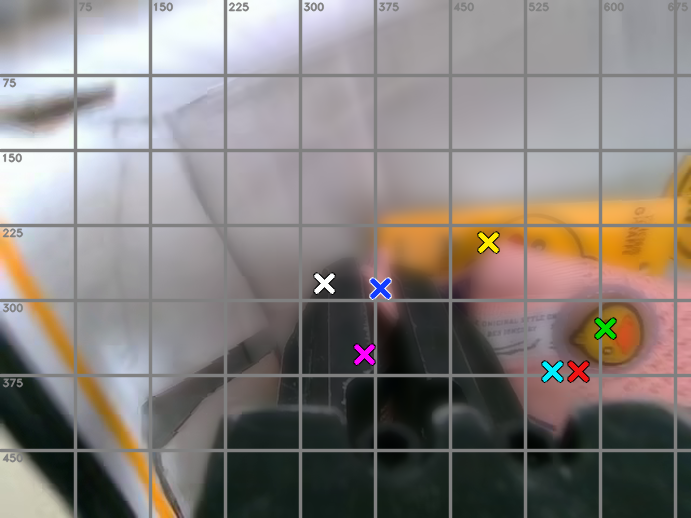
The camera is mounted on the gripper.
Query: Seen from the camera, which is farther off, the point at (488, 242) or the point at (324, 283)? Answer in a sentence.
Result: Checking the point at (488, 242) against the point at (324, 283), the farther from the camera turns out to be the point at (488, 242).
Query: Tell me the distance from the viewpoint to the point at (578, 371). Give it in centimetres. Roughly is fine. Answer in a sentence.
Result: The distance between the camera and the point at (578, 371) comes out to 10 cm.
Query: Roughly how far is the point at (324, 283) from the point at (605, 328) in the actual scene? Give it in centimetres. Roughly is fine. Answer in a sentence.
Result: Going straight from the point at (324, 283) to the point at (605, 328) covers 6 cm.
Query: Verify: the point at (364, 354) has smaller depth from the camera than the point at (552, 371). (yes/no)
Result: yes
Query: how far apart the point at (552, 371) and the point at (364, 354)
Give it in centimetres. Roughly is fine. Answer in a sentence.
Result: The actual distance between the point at (552, 371) and the point at (364, 354) is close to 6 cm.
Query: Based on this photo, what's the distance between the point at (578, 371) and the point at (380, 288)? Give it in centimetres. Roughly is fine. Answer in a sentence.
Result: The direct distance between the point at (578, 371) and the point at (380, 288) works out to 5 cm.
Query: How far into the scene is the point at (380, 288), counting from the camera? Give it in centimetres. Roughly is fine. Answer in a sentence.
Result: Measured from the camera, the point at (380, 288) is 8 cm away.
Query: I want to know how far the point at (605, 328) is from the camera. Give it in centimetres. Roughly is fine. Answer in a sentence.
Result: Measured from the camera, the point at (605, 328) is 9 cm away.
